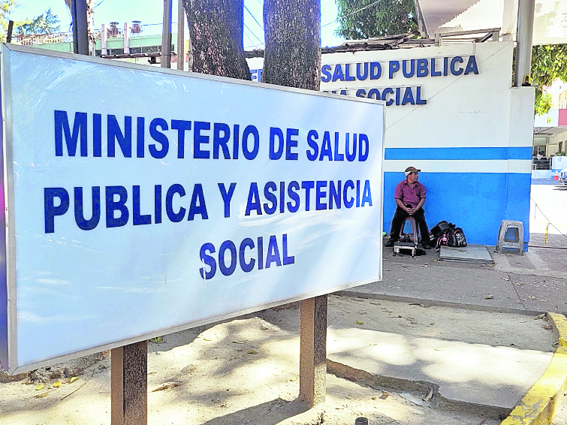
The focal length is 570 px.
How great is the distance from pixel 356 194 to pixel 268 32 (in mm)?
2263

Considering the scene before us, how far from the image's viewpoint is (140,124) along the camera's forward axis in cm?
229

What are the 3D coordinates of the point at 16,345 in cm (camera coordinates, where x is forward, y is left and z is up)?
(198, 94, -47)

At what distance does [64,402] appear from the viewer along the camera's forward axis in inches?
140

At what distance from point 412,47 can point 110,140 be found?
352 inches

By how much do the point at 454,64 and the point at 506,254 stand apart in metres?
3.24

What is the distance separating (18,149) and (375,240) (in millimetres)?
2330

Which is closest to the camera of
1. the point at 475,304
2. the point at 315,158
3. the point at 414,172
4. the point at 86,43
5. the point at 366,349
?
the point at 315,158

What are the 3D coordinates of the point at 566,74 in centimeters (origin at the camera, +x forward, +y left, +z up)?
(1777, -862, 421)

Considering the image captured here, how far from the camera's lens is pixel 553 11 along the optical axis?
1265 centimetres

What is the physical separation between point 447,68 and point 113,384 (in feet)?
28.3

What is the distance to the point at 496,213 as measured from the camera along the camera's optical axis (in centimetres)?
967

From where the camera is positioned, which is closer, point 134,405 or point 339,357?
point 134,405

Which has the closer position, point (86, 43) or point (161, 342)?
point (86, 43)

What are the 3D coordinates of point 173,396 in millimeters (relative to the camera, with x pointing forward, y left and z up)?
(3725, 716, -1198)

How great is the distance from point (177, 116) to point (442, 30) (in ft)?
46.5

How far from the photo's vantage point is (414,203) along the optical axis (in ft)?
30.7

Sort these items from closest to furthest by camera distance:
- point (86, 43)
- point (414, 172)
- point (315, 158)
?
point (315, 158), point (86, 43), point (414, 172)

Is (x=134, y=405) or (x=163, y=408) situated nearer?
(x=134, y=405)

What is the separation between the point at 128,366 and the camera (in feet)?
8.14

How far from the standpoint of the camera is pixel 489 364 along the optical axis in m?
4.32

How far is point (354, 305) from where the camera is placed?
6133 mm

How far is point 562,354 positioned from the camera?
455cm
